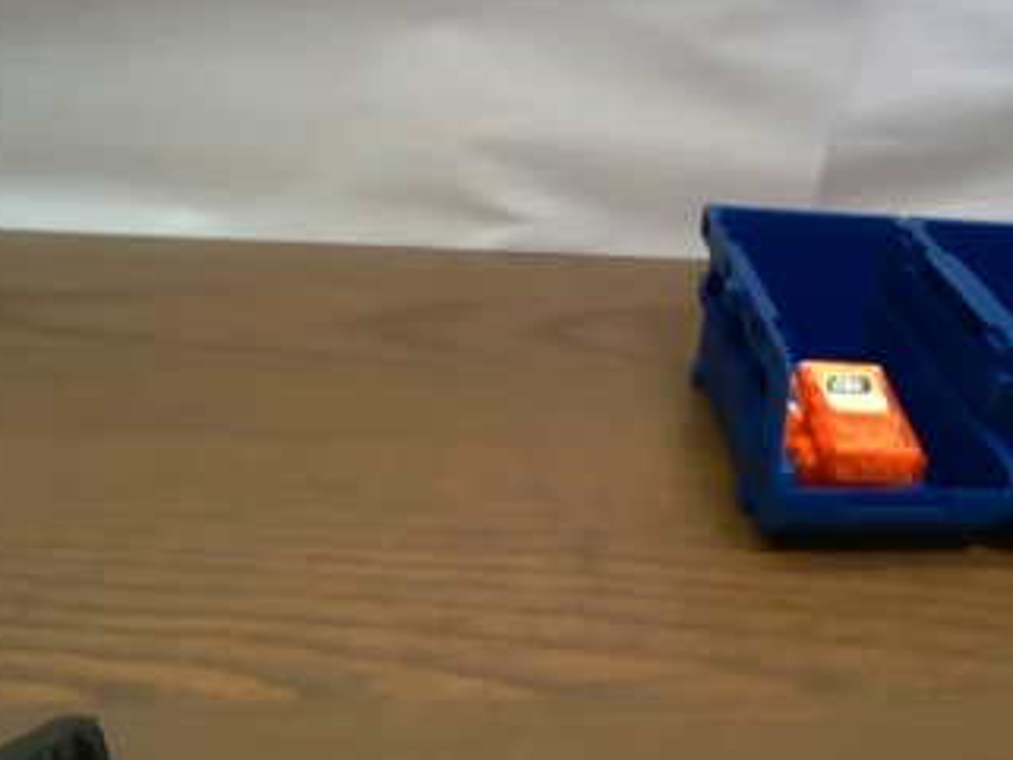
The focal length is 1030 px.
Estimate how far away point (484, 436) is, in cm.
45.0
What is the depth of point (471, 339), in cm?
52.4
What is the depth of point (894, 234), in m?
0.481
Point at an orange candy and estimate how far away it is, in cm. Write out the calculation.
Position in the image: (850, 443)
Opposite edges: (787, 422), (907, 422)
Size in pixels = 907 − 787 = 120 px
Actual size ≈ 4.6 cm
Depth = focal length × actual size / size in pixels = 1030 × 4.6 / 120 = 39.5 cm
